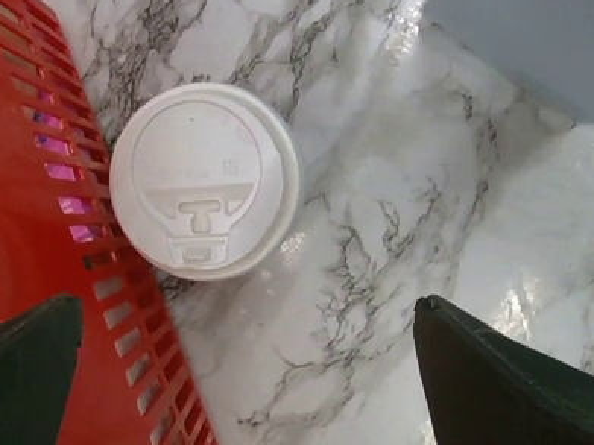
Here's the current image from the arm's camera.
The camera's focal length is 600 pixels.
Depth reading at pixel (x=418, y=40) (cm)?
35.6 cm
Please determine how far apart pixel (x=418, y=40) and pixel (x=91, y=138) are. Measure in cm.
20.7 cm
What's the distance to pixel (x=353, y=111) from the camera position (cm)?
36.4 cm
